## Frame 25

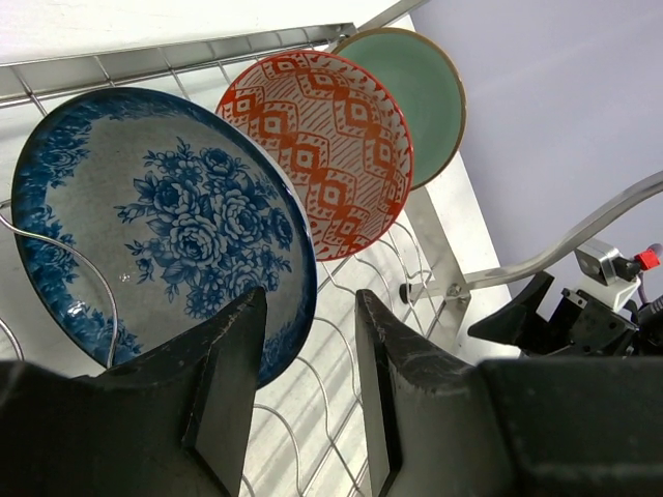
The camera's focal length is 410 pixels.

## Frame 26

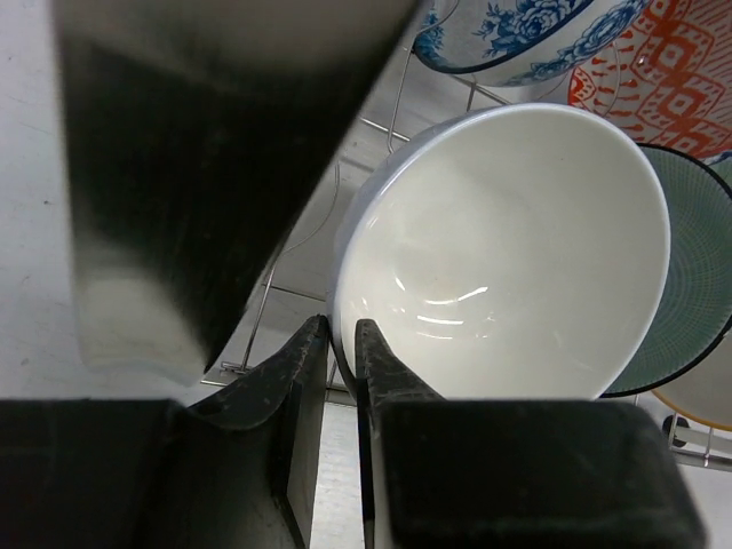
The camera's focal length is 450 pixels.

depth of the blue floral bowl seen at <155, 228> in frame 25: 18.6 centimeters
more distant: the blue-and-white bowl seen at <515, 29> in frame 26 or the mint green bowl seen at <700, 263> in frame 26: the blue-and-white bowl
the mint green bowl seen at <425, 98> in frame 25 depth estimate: 29.0 centimeters
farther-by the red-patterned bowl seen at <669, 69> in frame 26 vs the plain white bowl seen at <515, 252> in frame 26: 8.7 centimeters
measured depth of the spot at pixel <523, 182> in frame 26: 15.4 centimeters
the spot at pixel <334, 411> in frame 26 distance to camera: 24.4 centimeters
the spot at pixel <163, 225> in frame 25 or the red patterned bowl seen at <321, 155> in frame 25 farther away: the red patterned bowl seen at <321, 155> in frame 25
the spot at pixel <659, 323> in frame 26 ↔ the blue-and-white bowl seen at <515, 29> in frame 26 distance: 14.0 centimeters
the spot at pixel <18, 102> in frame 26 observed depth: 19.2 centimeters
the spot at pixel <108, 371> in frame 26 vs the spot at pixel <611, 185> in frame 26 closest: the spot at pixel <611, 185> in frame 26
